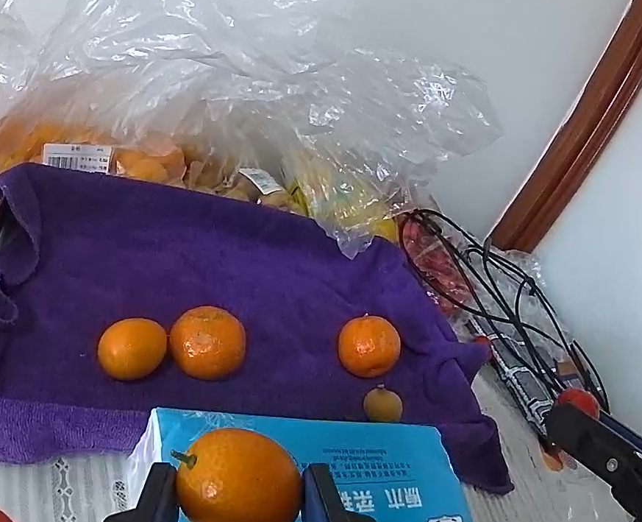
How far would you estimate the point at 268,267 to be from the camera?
1.205 feet

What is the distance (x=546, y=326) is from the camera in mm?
537

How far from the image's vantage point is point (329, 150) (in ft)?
1.097

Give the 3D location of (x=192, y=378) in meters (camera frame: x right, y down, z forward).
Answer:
(-0.072, 0.065, 0.239)

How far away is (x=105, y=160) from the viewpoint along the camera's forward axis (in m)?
0.314

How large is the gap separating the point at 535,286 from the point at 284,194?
374 mm

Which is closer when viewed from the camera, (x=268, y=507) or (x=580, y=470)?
(x=268, y=507)

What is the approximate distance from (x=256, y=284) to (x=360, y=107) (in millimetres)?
152

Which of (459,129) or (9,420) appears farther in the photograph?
(459,129)

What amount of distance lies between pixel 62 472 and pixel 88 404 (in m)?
0.038

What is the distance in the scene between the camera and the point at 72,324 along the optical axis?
22.8 cm

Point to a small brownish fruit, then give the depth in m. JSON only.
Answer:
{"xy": [383, 404], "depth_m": 0.276}

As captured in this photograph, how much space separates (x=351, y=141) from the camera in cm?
32.4

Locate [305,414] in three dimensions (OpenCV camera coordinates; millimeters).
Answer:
(-8, 92, 262)

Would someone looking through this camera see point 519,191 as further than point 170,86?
Yes

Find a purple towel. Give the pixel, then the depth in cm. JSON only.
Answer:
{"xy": [188, 263], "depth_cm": 32.0}

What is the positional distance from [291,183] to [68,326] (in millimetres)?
238

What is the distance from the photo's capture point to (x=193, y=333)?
0.231 m

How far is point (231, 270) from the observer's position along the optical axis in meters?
0.338
